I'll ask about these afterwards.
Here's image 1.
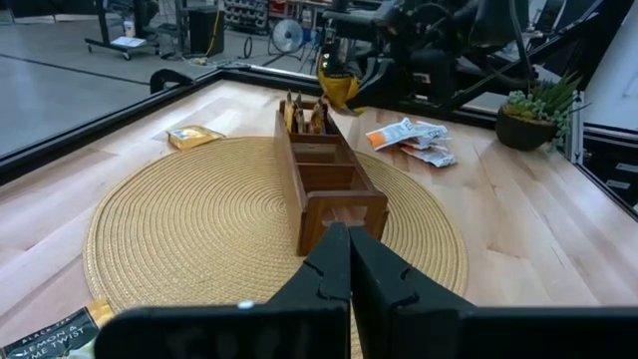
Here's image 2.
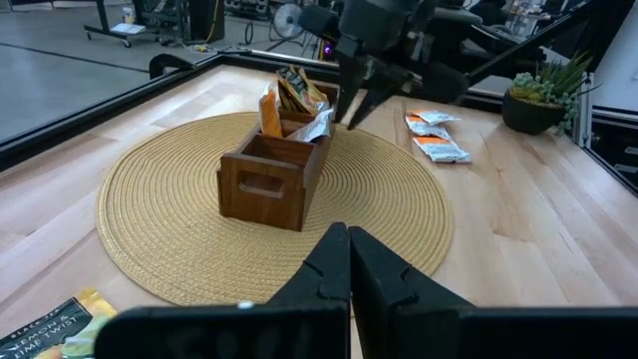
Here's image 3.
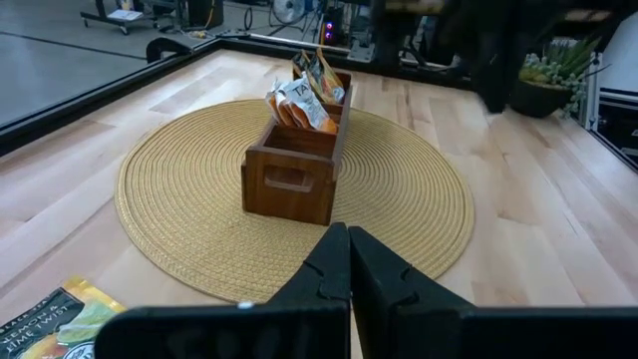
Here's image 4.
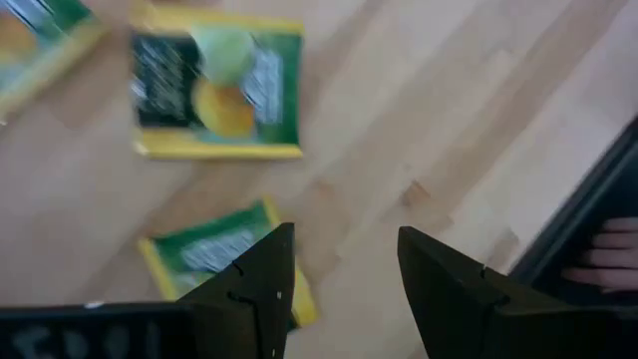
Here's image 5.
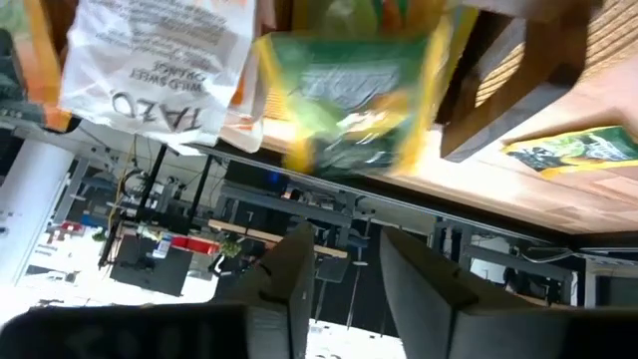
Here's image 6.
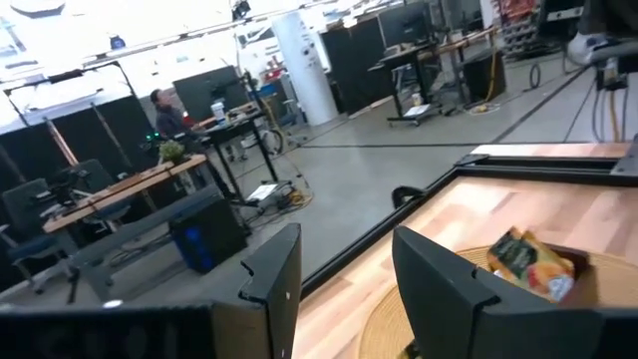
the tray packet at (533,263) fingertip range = 32.8 cm
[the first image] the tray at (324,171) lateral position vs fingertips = 0.8 cm to the left
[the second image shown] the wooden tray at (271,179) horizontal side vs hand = Left
